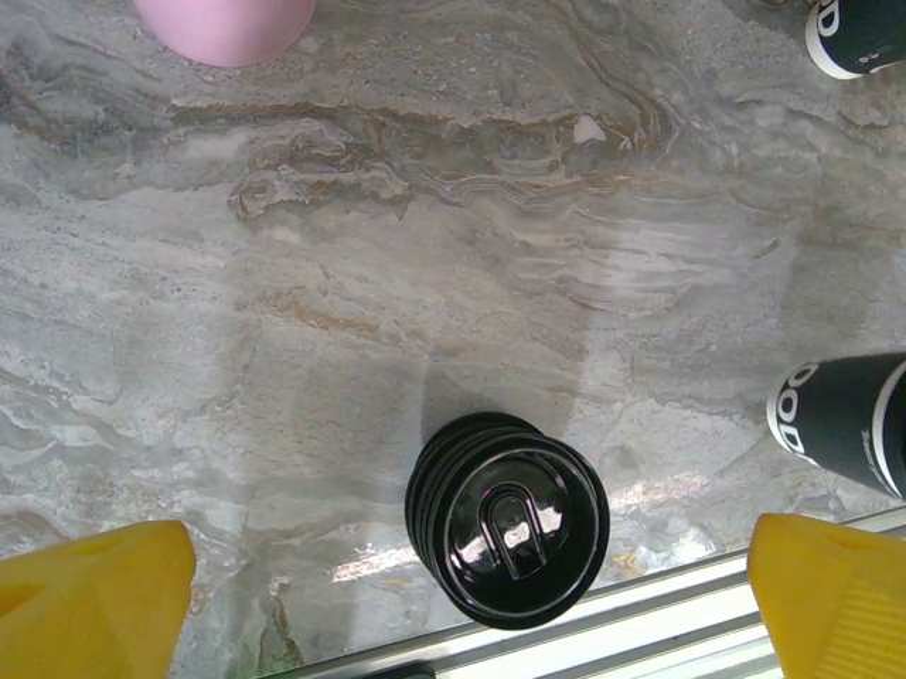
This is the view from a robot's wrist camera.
To aim straight at the cup seen at (213, 31), how far up or down in the gripper frame should the gripper travel? Reply in plain English.

Relative to where the jaws point in the wrist view, the cup seen at (213, 31) is 9.4 centimeters up.

Please report the distance between the lens and the cup seen at (213, 31). Reply in plain English.

In camera coordinates, the cup seen at (213, 31) has a depth of 28.8 centimeters.

Side of the cup seen at (213, 31) with respect to the end effector: left or right? Reply in plain English.

The lateral correction needed for the cup seen at (213, 31) is to the left.

